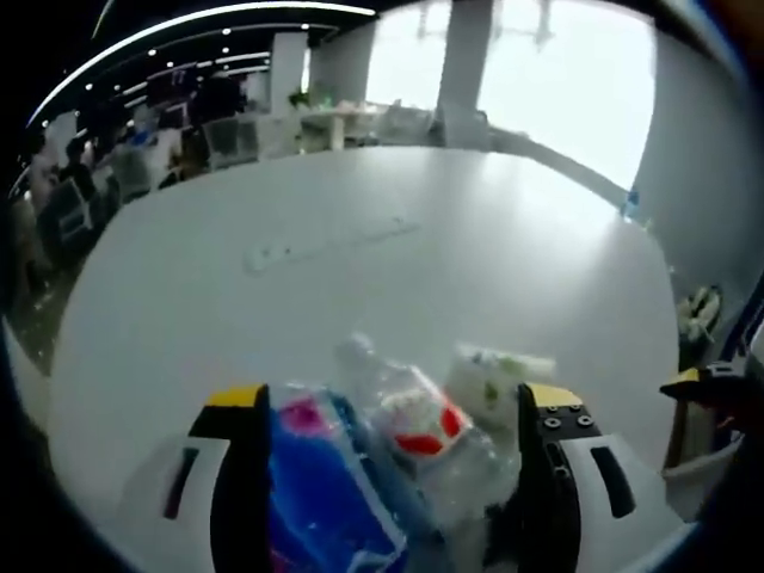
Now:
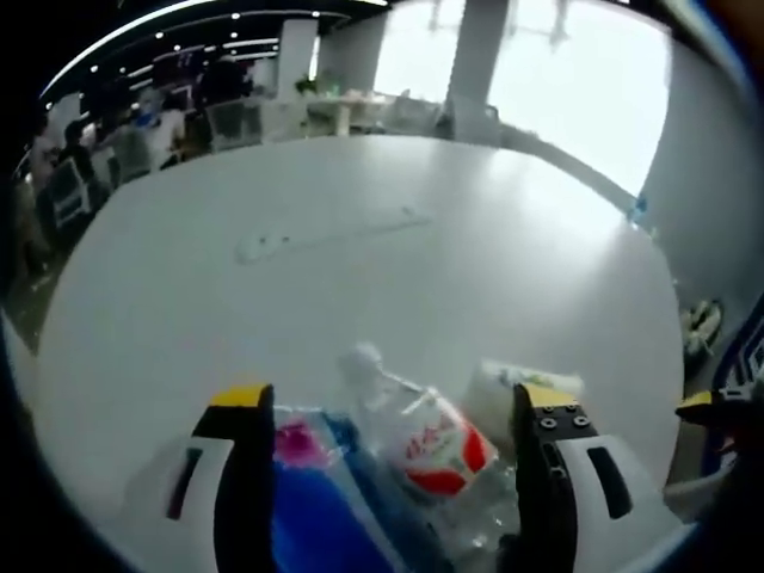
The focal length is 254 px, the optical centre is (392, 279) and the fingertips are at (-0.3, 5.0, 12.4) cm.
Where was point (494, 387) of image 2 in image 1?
[470, 367]
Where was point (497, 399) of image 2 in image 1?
[473, 377]
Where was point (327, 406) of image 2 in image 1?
[331, 385]
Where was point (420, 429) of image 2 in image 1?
[403, 402]
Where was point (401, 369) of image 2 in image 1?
[392, 357]
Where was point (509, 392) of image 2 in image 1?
[483, 371]
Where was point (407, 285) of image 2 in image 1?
[399, 286]
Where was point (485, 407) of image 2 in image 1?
[464, 385]
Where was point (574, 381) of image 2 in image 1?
[548, 361]
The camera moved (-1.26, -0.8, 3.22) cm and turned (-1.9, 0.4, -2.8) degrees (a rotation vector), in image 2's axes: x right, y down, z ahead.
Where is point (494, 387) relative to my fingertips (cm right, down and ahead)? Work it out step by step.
Same point in image 1: (470, 367)
Lens distortion: too large to triangulate
Estimated depth ≈ 14.3 cm
Right of the camera ≈ 6.6 cm
Down from the camera ≈ 6.9 cm
Offset = (right, down, depth) - fingertips = (6.6, 6.9, 14.3) - (-0.3, 5.0, 12.4) = (6.9, 1.9, 1.9) cm
Would the fingertips close on that exact spot? no
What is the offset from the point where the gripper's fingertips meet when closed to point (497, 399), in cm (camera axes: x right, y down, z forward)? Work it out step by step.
Same point in image 1: (473, 377)
Lens distortion: too large to triangulate
Estimated depth ≈ 13.8 cm
Right of the camera ≈ 6.6 cm
Down from the camera ≈ 7.6 cm
Offset = (right, down, depth) - fingertips = (6.6, 7.6, 13.8) - (-0.3, 5.0, 12.4) = (6.9, 2.6, 1.4) cm
Would the fingertips close on that exact spot? no
